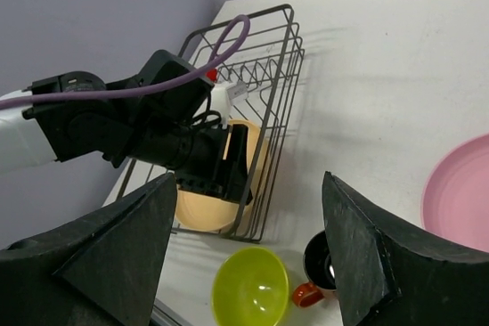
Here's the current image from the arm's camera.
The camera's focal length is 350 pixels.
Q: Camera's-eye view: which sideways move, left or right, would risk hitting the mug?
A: Right.
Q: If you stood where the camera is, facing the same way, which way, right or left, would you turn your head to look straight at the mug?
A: Right.
